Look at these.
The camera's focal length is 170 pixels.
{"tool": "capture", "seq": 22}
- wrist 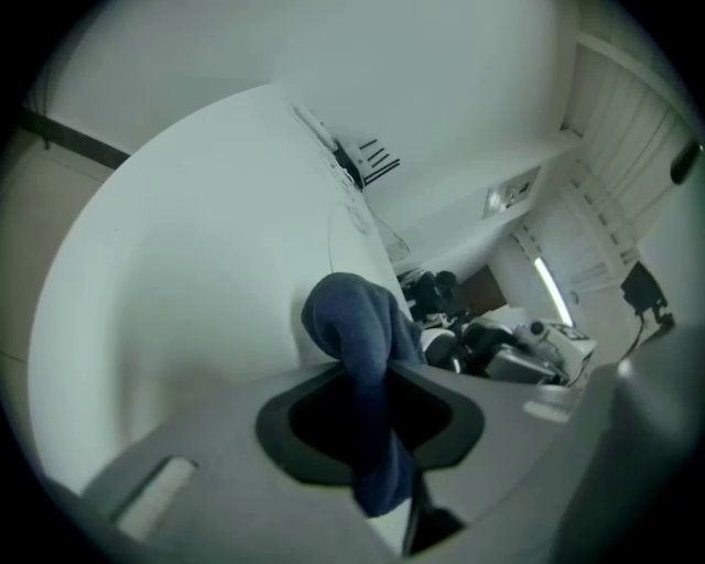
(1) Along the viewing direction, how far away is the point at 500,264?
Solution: About 3085mm.
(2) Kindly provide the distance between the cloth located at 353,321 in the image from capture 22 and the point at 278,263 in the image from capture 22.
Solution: About 93mm.
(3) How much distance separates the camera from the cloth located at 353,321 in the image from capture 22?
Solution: About 90mm.
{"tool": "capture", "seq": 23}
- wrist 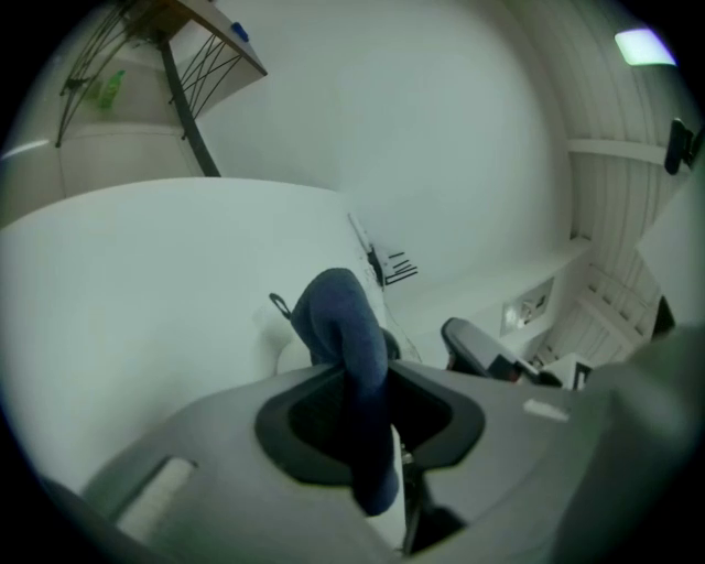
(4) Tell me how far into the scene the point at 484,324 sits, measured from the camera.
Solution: About 1093mm.
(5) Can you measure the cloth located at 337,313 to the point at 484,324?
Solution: About 1456mm.
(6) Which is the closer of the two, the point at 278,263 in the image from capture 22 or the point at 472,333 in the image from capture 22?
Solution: The point at 278,263 in the image from capture 22.
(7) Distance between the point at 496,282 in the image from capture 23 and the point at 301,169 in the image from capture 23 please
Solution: About 1589mm.
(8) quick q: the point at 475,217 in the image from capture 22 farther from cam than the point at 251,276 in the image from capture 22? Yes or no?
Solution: Yes.
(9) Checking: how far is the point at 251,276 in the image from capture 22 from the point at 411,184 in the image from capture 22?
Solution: About 1219mm.
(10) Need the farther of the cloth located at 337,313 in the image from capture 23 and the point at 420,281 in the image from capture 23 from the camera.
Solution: The point at 420,281 in the image from capture 23.
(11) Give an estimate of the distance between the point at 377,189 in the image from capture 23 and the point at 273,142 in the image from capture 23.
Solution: About 667mm.
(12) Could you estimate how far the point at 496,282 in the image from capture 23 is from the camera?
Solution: About 1097mm.
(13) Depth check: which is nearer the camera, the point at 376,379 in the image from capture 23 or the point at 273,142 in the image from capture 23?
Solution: The point at 376,379 in the image from capture 23.
